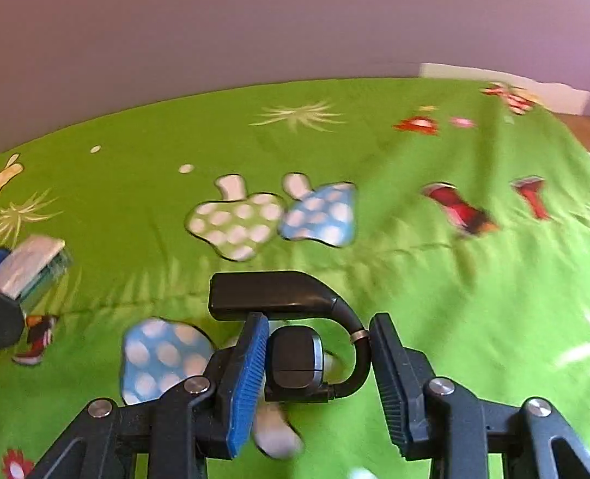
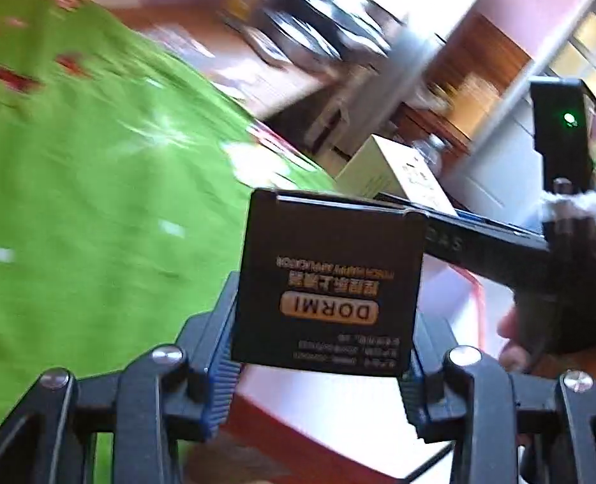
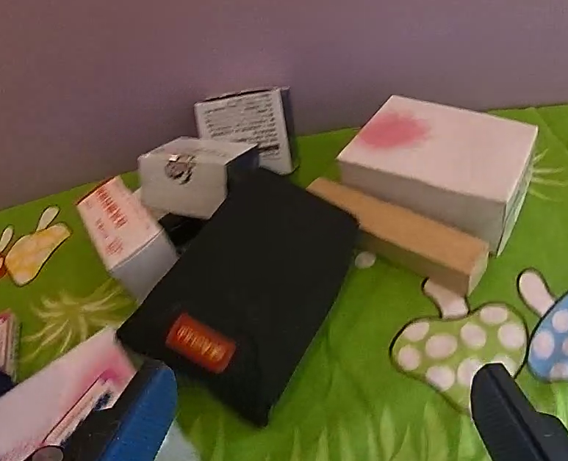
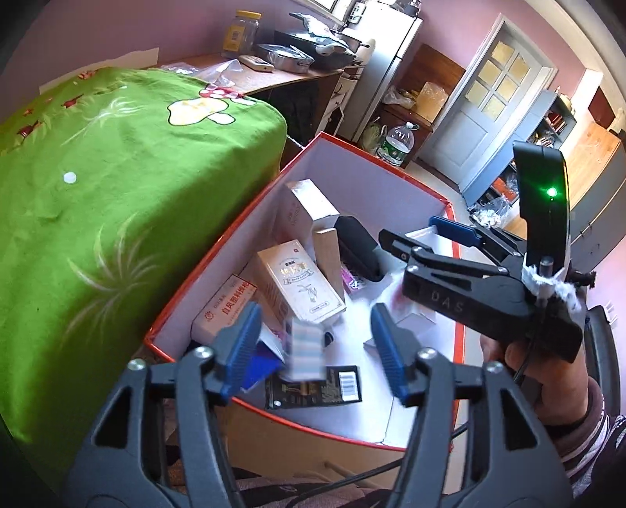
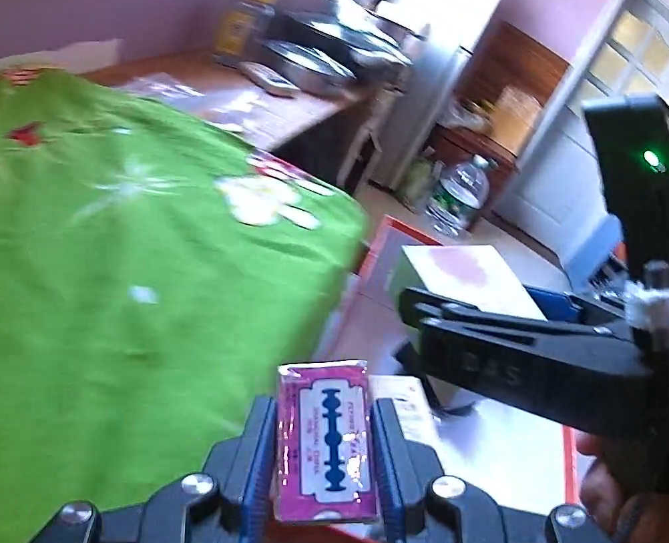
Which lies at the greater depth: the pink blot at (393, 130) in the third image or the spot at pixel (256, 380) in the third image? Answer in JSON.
{"value": "pink blot at (393, 130) in the third image"}
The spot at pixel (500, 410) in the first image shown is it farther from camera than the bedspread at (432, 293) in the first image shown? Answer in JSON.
{"value": false}
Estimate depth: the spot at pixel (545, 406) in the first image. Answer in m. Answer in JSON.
{"value_m": 0.06}
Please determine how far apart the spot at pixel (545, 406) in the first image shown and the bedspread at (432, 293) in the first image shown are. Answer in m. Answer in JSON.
{"value_m": 0.10}
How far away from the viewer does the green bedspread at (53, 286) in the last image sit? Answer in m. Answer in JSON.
{"value_m": 0.16}
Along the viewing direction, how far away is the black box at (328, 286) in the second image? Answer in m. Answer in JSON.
{"value_m": 0.09}
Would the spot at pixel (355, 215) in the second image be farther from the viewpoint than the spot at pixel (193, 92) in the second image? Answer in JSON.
{"value": false}
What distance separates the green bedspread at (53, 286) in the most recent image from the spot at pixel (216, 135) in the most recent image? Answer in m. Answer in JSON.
{"value_m": 0.21}
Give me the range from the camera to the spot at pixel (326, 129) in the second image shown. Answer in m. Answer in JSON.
{"value_m": 1.58}
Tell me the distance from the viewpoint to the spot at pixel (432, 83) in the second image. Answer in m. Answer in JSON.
{"value_m": 2.25}
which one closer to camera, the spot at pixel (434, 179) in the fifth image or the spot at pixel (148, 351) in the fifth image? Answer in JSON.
{"value": "spot at pixel (148, 351) in the fifth image"}
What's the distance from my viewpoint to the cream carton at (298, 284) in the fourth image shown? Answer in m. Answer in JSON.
{"value_m": 0.23}
